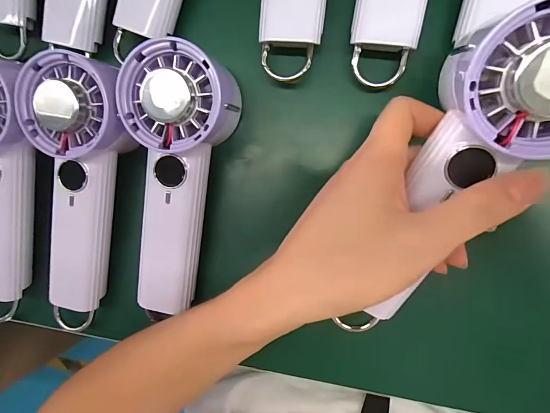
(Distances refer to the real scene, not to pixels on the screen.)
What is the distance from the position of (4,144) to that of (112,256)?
10.3cm

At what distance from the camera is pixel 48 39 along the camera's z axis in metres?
0.236

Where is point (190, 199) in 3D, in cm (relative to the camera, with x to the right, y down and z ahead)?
(-5.4, -0.5, 22.1)

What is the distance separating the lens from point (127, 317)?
30.2cm

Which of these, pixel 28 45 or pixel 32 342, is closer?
pixel 28 45

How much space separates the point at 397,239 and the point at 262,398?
257 millimetres

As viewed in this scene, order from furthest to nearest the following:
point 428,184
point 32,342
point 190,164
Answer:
point 32,342 → point 190,164 → point 428,184

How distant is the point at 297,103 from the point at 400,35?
74mm

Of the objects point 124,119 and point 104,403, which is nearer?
point 124,119

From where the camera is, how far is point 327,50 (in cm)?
25.3

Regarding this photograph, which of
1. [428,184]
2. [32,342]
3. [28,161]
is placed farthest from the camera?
[32,342]

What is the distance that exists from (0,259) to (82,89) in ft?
0.525

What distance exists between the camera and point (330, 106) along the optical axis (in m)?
0.249

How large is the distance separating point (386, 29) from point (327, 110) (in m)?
0.059

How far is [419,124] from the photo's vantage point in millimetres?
195

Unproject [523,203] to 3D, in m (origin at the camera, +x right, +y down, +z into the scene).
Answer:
(0.107, -0.002, 0.162)

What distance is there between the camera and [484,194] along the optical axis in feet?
0.525

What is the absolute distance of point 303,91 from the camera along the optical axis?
0.251m

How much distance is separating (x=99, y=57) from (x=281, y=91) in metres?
0.143

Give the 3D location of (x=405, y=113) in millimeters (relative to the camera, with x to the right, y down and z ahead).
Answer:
(67, -48, 188)

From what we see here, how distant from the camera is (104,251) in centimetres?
24.5

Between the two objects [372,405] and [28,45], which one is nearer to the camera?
[28,45]

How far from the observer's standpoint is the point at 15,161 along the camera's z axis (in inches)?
9.19
